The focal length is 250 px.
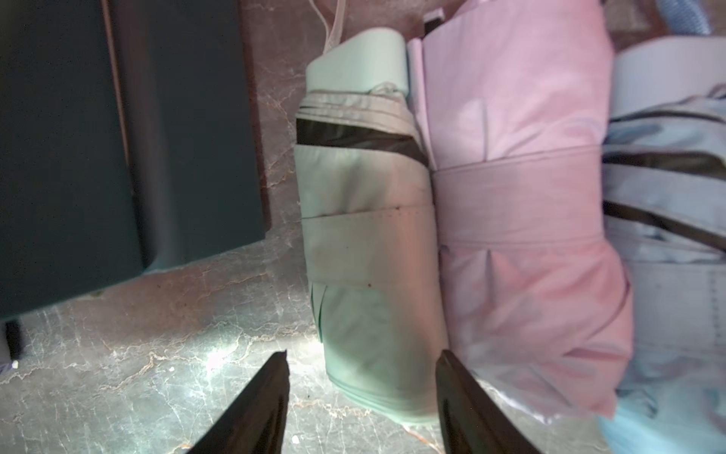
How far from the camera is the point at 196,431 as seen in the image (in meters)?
0.185

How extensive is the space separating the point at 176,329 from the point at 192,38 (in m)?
0.172

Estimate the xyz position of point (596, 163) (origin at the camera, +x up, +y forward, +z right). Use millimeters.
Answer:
(19, 87, 81)

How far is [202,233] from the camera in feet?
0.337

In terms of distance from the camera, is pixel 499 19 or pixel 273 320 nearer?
pixel 499 19

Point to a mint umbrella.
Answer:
[368, 256]

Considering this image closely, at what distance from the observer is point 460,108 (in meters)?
0.095

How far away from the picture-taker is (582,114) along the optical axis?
0.084 m

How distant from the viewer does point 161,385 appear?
18.7 centimetres

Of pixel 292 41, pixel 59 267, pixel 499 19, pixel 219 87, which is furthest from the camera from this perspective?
pixel 292 41

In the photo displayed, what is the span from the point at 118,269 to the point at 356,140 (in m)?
0.083

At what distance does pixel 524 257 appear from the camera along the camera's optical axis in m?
0.087

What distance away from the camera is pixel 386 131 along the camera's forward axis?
0.089m

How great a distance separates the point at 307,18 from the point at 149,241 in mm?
136

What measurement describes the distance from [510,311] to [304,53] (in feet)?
0.519

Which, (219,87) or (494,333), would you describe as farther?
(219,87)

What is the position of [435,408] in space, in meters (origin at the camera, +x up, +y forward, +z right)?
(-0.057, 0.084, 0.026)

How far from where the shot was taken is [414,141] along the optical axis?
9.5cm
